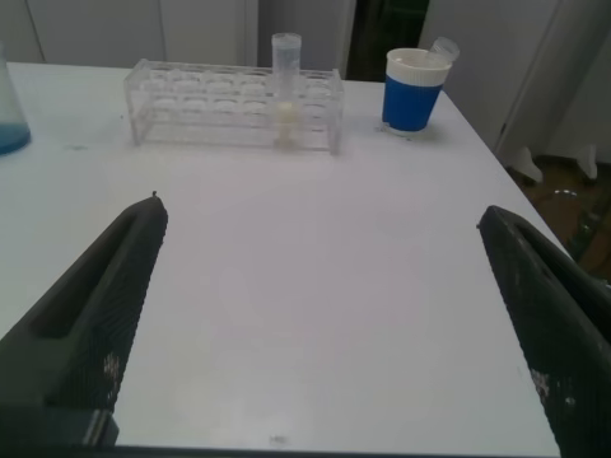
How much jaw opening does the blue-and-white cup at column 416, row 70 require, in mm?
Around 66 mm
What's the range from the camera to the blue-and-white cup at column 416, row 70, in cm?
Around 47.5 cm
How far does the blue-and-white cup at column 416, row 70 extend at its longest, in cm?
Around 10.1 cm
